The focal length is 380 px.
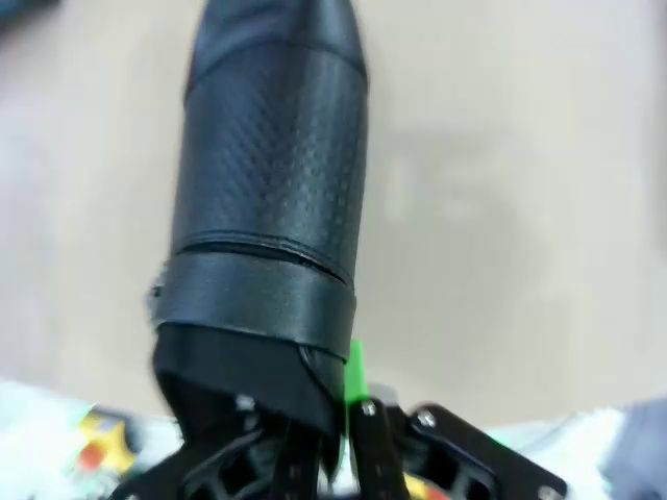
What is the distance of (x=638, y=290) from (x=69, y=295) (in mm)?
515

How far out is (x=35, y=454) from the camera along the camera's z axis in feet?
1.31

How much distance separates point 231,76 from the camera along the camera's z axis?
112 mm

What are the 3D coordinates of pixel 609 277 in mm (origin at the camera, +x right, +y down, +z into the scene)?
(228, 17, 255)

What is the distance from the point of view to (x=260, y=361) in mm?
95

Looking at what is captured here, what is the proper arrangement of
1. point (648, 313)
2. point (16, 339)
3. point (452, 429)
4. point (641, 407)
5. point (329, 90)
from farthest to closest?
point (641, 407), point (16, 339), point (648, 313), point (329, 90), point (452, 429)

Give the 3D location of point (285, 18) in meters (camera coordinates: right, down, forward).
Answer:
(-0.017, -0.083, 0.112)

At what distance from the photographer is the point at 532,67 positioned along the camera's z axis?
0.22 meters

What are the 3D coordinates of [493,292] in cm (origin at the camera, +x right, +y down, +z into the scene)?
(11.9, 2.6, 26.5)

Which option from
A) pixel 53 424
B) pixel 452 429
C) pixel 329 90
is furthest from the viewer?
pixel 53 424

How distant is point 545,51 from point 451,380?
26.7cm

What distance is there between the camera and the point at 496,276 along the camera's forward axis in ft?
0.86

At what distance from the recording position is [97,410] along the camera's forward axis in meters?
0.47

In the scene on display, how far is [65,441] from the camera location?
453 mm

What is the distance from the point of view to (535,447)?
413 millimetres

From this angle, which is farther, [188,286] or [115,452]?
[115,452]

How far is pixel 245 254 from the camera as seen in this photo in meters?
0.10

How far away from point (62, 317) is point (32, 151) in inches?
6.35

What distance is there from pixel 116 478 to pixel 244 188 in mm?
632

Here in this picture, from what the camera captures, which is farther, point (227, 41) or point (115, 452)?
point (115, 452)

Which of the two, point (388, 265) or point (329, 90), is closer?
point (329, 90)

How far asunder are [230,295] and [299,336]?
2.1 centimetres

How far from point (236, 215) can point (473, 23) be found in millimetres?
232
